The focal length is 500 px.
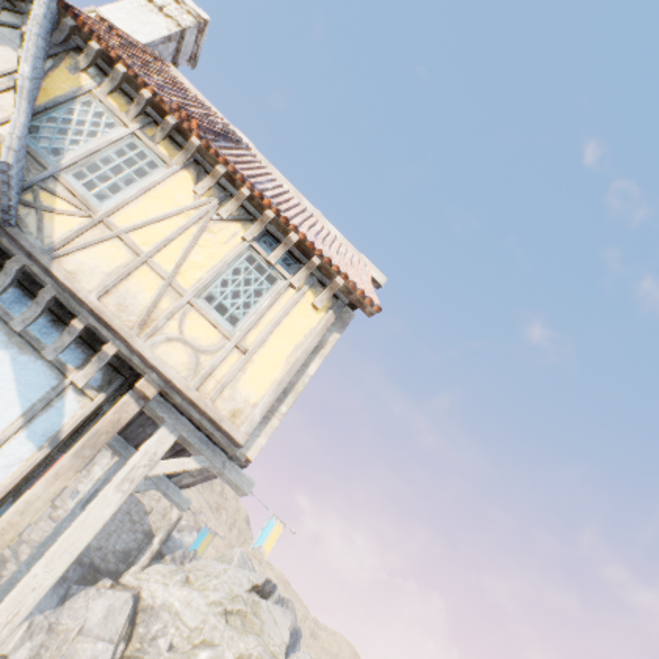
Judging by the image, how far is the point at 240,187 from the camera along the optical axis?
7.70 meters

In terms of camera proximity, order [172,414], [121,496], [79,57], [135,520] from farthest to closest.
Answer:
[135,520], [79,57], [172,414], [121,496]

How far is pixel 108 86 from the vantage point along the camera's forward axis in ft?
23.7

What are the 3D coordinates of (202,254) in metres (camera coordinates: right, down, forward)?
(-1.86, -1.14, 7.26)

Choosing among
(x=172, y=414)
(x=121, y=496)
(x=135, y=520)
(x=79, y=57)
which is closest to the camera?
(x=121, y=496)

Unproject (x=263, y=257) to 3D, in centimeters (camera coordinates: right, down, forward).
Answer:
(-103, -117, 777)

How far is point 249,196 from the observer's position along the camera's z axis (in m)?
7.74

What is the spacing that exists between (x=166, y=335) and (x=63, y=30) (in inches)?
195

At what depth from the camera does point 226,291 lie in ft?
23.8

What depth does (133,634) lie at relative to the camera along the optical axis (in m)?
37.8

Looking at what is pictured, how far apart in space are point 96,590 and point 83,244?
129ft

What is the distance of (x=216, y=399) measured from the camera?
667cm

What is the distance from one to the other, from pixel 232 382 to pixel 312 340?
4.75 ft

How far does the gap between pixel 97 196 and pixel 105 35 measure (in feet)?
10.2

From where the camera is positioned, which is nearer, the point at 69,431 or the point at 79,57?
the point at 69,431

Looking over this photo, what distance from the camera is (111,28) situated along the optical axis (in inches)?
323

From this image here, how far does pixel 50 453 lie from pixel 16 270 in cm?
220

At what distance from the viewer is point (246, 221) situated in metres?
7.87

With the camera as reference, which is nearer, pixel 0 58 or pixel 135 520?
pixel 0 58

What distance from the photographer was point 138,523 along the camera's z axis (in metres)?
42.2

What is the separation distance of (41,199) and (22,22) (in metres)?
2.86

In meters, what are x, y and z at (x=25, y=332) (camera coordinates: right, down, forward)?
(-3.76, 0.00, 6.26)

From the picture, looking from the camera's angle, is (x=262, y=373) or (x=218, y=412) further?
(x=262, y=373)
